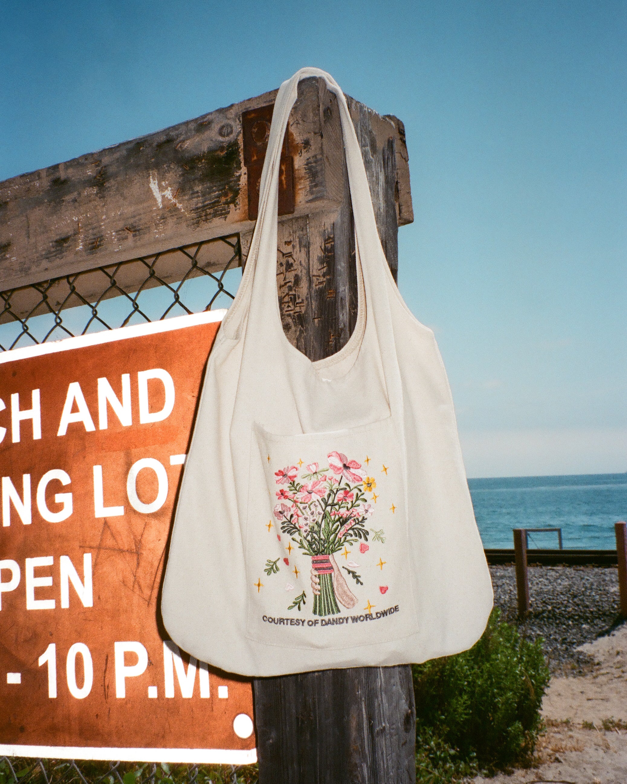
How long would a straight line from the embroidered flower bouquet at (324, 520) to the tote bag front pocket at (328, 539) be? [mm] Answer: about 22mm
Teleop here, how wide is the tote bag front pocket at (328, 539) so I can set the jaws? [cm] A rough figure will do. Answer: about 19cm
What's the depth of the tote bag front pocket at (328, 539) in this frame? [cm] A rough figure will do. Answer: about 87cm
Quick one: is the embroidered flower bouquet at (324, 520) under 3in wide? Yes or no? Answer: no
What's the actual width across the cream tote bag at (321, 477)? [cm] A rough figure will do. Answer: about 34cm
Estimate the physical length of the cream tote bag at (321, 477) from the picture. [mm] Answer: about 726mm
